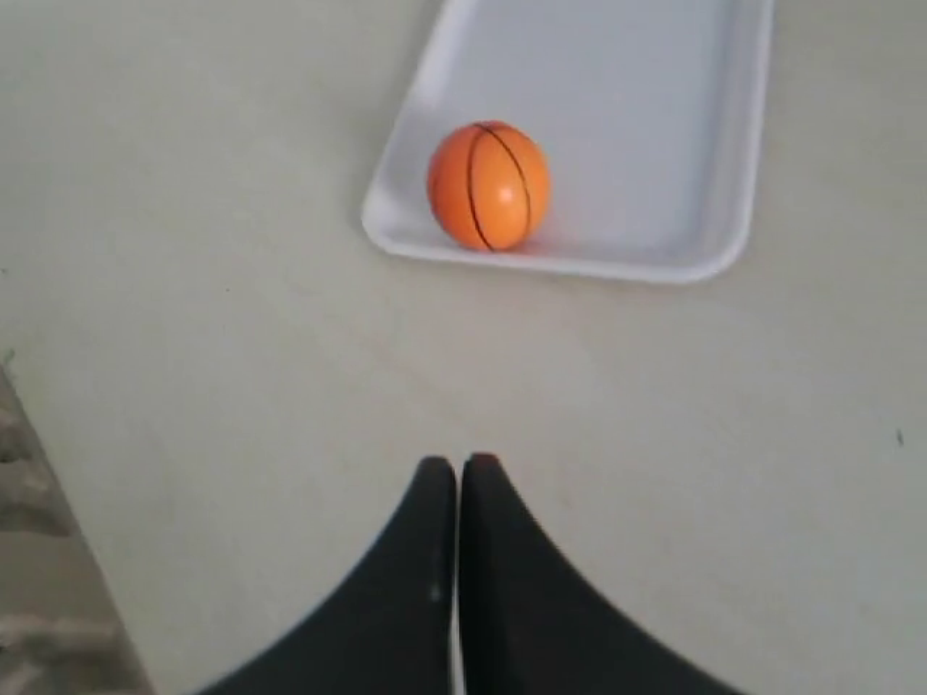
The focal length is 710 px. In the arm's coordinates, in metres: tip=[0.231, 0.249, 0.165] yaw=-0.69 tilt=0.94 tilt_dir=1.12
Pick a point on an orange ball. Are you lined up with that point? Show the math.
Orange ball: at (487, 173)
Spot straight below the gripper: (593, 645)
Error right in the picture ≈ -0.024 m
Error up in the picture ≈ 0.188 m
Picture right, in the arm's axes = (cos(yaw), sin(yaw)) = (cos(-0.69), sin(-0.69)) = (0.771, -0.637)
Picture up, in the arm's axes = (-sin(yaw), cos(yaw)) = (0.637, 0.771)
Move = error right × picture right + error up × picture up = -0.024 × (0.771, -0.637) + 0.188 × (0.637, 0.771) = (0.101, 0.160) m
Target = tip + move = (0.231, 0.249) + (0.101, 0.160) = (0.332, 0.409) m
Distance to move = √(0.101² + 0.160²) = 0.189 m
Lined up (within 0.02 m)? 0.189 ≥ 0.02, so no
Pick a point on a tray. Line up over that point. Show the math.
Tray: at (639, 94)
Spot straight below the gripper: (593, 645)
Error right in the picture ≈ 0.050 m
Error up in the picture ≈ 0.281 m
Picture right, in the arm's axes = (cos(yaw), sin(yaw)) = (cos(-0.69), sin(-0.69)) = (0.771, -0.637)
Picture up, in the arm's axes = (-sin(yaw), cos(yaw)) = (0.637, 0.771)
Move = error right × picture right + error up × picture up = 0.050 × (0.771, -0.637) + 0.281 × (0.637, 0.771) = (0.218, 0.185) m
Target = tip + move = (0.231, 0.249) + (0.218, 0.185) = (0.449, 0.434) m
Distance to move = √(0.218² + 0.185²) = 0.286 m
Lined up to begin with (within 0.02 m)? 0.286 ≥ 0.02, so no
